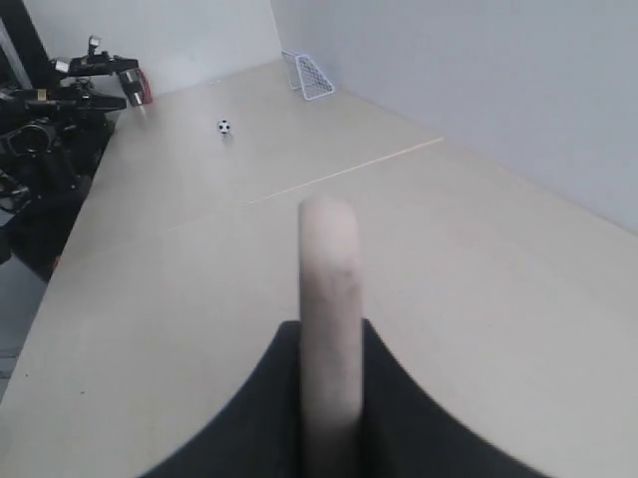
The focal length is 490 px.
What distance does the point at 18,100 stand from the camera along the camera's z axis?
1.005 metres

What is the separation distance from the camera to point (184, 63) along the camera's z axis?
2.068 meters

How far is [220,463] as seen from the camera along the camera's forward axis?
6.6cm

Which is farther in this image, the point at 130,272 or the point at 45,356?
the point at 130,272

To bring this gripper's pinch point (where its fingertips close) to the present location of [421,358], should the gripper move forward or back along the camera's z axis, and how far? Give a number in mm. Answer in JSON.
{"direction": "forward", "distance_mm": 334}

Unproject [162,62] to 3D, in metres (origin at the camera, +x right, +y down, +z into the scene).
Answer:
(-0.638, -0.652, 2.046)

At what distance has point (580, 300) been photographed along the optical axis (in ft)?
1.554

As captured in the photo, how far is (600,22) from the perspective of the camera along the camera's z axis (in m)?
0.491

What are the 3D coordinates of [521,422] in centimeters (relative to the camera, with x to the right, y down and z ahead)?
(15.5, 15.4, 37.6)

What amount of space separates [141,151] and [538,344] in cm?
114.0

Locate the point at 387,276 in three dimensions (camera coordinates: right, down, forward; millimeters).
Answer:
(82, 66, 576)

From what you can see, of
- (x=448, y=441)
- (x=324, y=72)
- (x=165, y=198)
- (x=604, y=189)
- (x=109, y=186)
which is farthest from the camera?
(x=324, y=72)

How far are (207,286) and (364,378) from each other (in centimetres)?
58.1

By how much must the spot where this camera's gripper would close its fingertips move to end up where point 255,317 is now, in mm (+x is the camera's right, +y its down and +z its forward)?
(-72, 78, 445)

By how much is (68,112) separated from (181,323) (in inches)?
26.50

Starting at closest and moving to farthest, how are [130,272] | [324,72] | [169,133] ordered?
[130,272] < [169,133] < [324,72]

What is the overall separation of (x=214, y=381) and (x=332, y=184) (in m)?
0.436

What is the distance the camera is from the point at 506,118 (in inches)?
27.34

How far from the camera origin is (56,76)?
102.6 centimetres

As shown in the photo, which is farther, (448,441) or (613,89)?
(613,89)

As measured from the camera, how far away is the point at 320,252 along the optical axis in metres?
0.081

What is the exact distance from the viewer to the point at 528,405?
38.7 cm

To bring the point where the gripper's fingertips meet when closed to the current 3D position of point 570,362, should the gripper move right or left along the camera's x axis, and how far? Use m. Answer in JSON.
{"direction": "right", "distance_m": 0.210}

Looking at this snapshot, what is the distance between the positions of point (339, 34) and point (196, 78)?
999 millimetres

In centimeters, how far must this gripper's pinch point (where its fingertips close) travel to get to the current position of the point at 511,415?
32.5

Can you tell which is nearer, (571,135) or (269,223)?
(571,135)

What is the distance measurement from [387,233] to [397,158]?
25.2 centimetres
